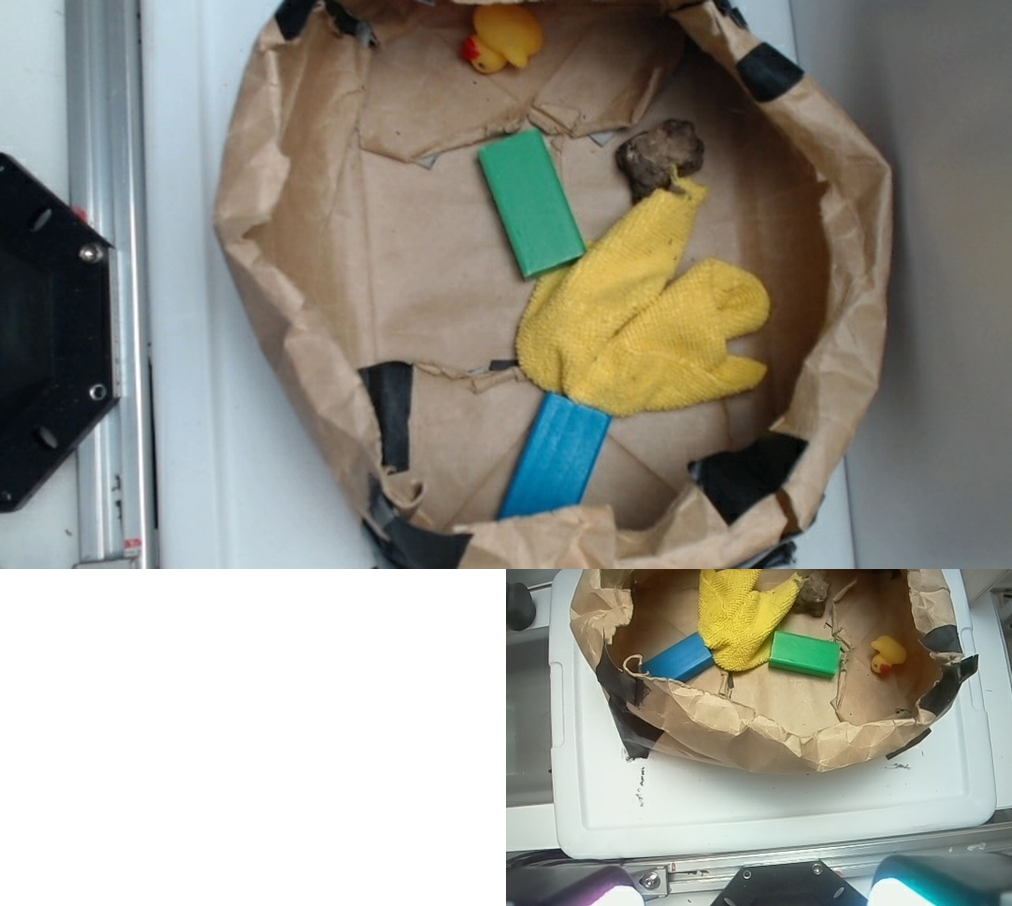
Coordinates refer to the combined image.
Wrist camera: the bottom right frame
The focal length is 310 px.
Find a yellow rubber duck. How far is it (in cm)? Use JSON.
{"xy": [887, 653], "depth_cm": 26.5}
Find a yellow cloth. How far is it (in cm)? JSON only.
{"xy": [739, 609], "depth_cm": 25.8}
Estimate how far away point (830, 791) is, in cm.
28.2
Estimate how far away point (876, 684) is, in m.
0.282
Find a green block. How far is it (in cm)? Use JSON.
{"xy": [804, 653], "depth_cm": 27.2}
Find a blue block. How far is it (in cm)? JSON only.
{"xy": [678, 658], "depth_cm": 27.3}
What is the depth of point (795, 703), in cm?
28.4
